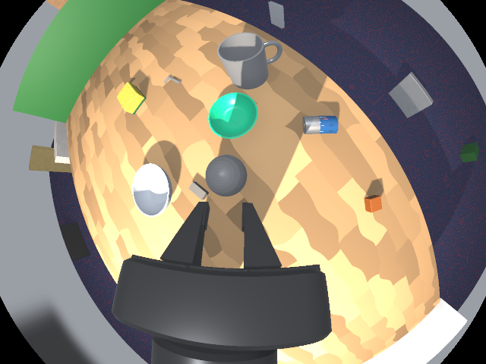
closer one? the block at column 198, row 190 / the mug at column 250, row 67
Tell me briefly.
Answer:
the mug
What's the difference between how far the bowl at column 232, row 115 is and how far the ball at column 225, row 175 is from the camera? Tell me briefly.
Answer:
Looks like 6.7 centimetres.
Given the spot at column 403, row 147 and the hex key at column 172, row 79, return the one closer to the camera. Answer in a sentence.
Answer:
The closer one is the hex key at column 172, row 79.
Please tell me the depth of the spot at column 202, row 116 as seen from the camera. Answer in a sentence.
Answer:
That's 33.3 centimetres.
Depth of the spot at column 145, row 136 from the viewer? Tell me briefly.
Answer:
Close to 36.7 centimetres.
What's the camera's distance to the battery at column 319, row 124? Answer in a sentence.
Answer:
I'd estimate 25.3 centimetres.
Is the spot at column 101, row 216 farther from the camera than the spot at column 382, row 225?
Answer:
Yes
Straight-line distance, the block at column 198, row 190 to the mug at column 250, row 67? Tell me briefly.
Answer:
Looks like 24.7 centimetres.
